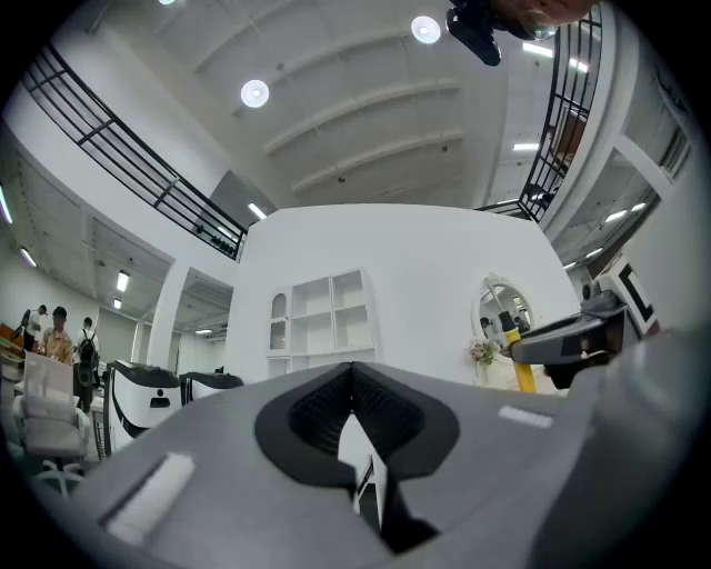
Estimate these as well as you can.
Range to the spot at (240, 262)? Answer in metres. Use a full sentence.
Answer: The spot at (240, 262) sits 2.54 m from the camera.
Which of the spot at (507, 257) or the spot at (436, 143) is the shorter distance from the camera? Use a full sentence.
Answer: Looking at the spot at (507, 257) and the spot at (436, 143), the camera sits closer to the spot at (507, 257).
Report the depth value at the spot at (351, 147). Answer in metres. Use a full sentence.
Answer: In this image, the depth of the spot at (351, 147) is roughly 4.03 m.
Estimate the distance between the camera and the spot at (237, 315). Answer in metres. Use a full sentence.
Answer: The z-distance from the camera to the spot at (237, 315) is 2.05 m.
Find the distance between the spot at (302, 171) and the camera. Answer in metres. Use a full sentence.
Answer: The depth of the spot at (302, 171) is 4.49 m.
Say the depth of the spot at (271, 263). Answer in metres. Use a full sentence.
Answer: In this image, the depth of the spot at (271, 263) is roughly 2.19 m.
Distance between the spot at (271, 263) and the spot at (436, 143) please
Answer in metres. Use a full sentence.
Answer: A string stretched from the spot at (271, 263) to the spot at (436, 143) would measure 5.51 m.
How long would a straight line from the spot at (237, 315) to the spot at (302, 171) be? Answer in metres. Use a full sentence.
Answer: The distance of the spot at (237, 315) from the spot at (302, 171) is about 4.57 m.
